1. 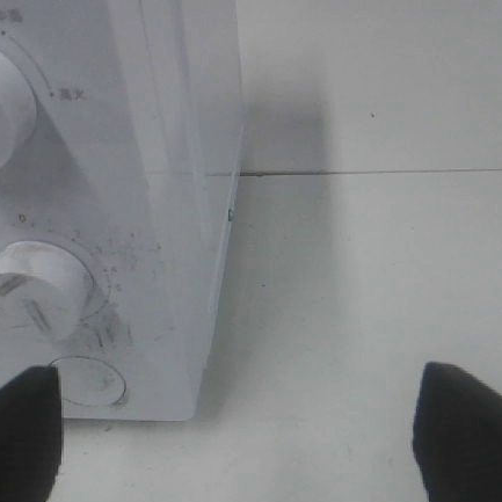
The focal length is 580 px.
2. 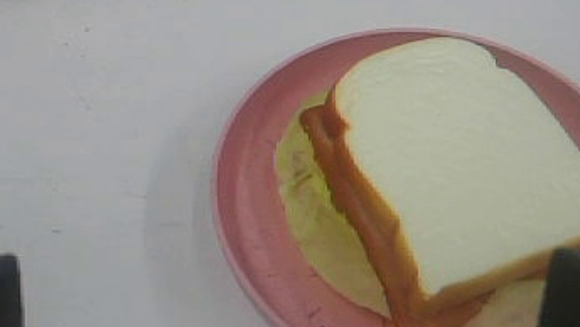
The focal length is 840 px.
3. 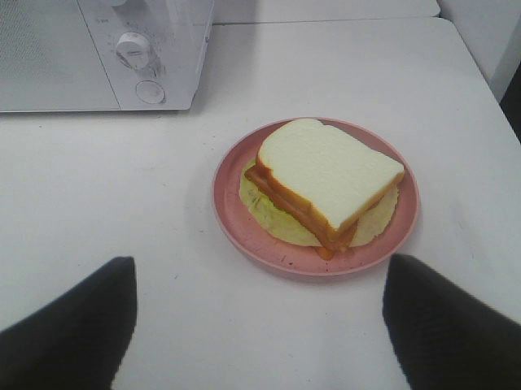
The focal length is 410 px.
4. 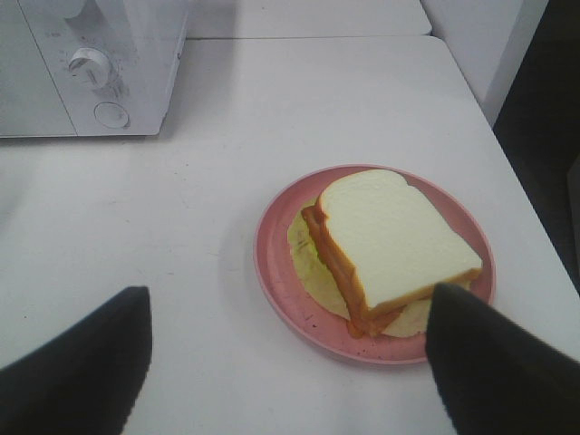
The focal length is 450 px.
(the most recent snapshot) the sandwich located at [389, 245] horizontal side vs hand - right
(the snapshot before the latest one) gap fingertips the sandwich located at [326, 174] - 28.9 cm
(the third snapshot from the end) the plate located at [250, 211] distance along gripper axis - 26.5 cm
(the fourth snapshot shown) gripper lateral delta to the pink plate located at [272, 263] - 1.0 cm left
